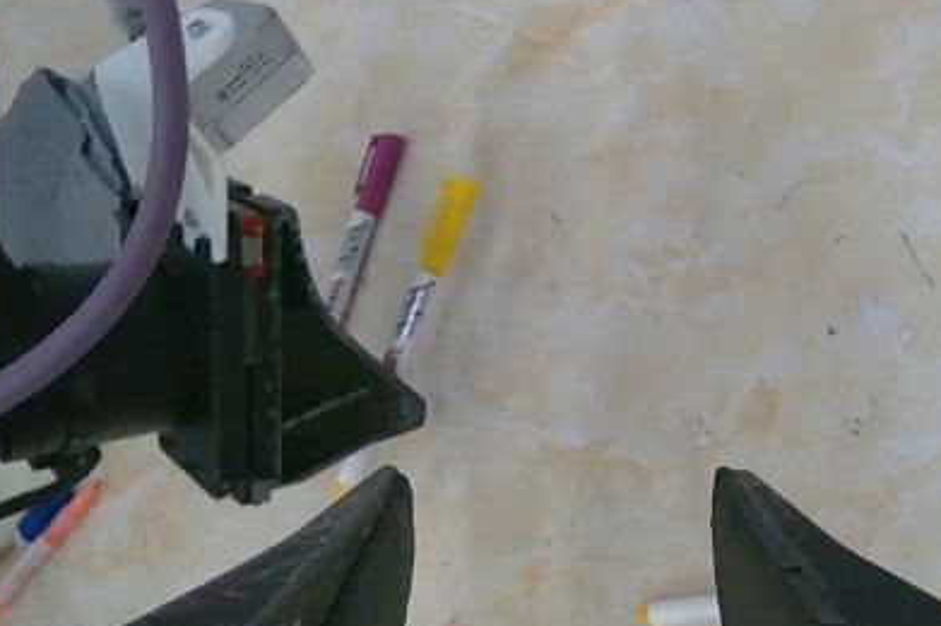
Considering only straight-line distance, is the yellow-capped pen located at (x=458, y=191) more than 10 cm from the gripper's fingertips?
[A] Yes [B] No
A

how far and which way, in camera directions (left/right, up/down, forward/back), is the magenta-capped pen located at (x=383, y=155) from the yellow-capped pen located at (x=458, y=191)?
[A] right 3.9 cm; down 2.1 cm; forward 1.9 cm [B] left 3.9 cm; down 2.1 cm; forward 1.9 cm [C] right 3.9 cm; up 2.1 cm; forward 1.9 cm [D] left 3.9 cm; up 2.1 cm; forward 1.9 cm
D

